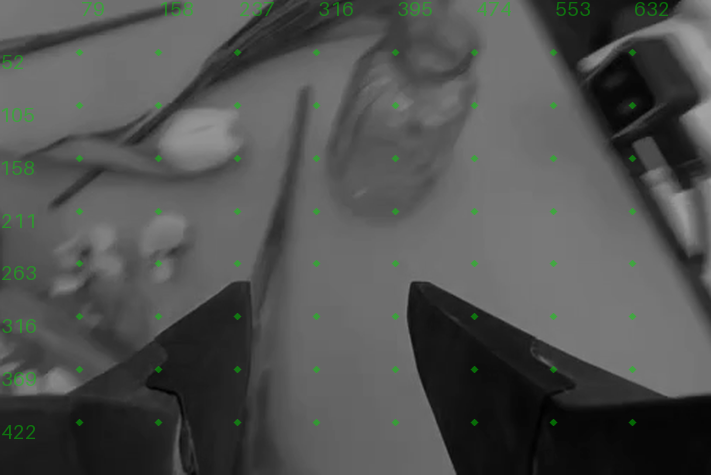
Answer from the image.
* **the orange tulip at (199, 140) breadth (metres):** 0.048
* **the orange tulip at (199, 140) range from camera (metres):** 0.252
